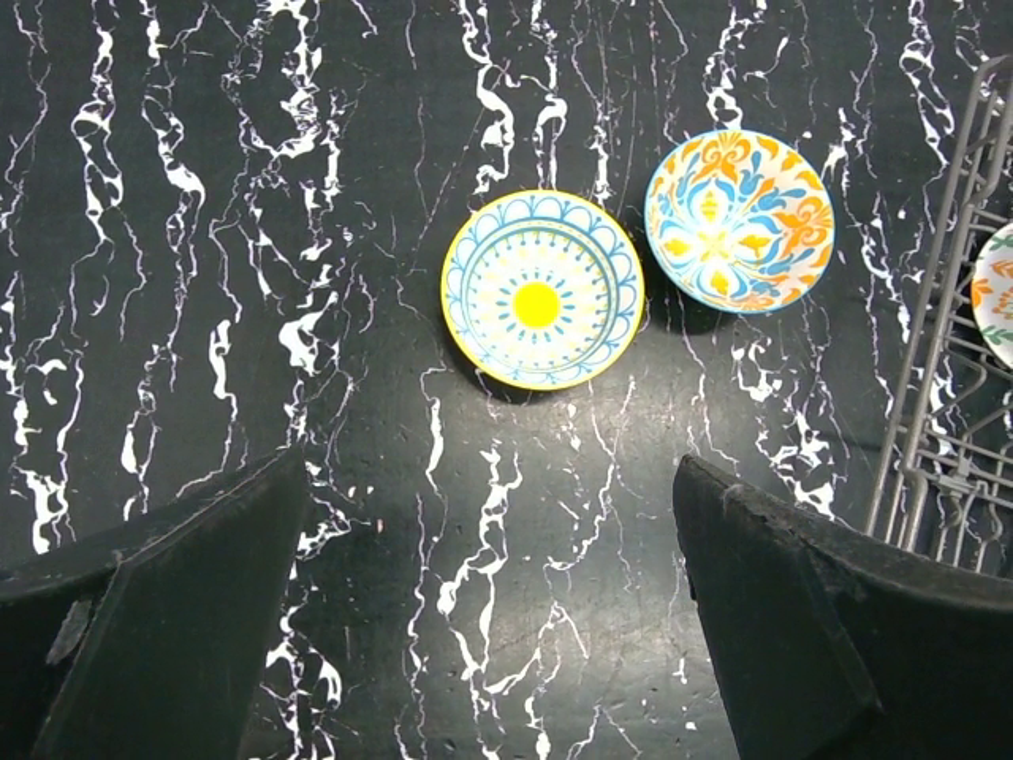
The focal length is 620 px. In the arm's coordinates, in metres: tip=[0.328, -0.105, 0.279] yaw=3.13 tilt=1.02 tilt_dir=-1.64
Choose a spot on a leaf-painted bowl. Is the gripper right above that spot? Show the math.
Leaf-painted bowl: at (543, 277)
Where the gripper would land: (461, 470)
Error right in the picture ~ 0.054 m
Error up in the picture ~ 0.128 m
Picture right, in the arm's axes = (cos(yaw), sin(yaw)) = (cos(3.13), sin(3.13)) = (-1.000, 0.012)
Picture up, in the arm's axes = (-sin(yaw), cos(yaw)) = (-0.012, -1.000)
Move = error right * picture right + error up * picture up = 0.054 * (-1.000, 0.012) + 0.128 * (-0.012, -1.000) = (-0.056, -0.127) m
Target = tip + move = (0.328, -0.105) + (-0.056, -0.127) = (0.272, -0.232) m
Distance to move = sqrt((-0.056)**2 + (-0.127)**2) = 0.139 m
Lined up (within 0.02 m)? 0.139 >= 0.02, so no
